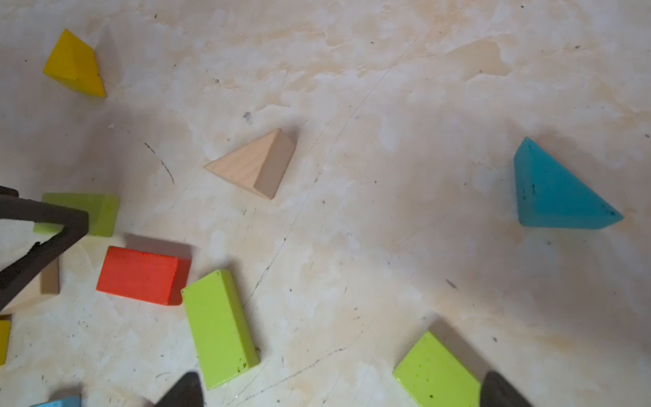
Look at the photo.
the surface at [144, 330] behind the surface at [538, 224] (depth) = 5.5 cm
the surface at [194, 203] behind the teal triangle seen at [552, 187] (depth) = 8.6 cm
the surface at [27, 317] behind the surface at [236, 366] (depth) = 6.4 cm
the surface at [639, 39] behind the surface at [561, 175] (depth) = 3.4 cm
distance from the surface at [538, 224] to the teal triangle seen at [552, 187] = 2.6 cm
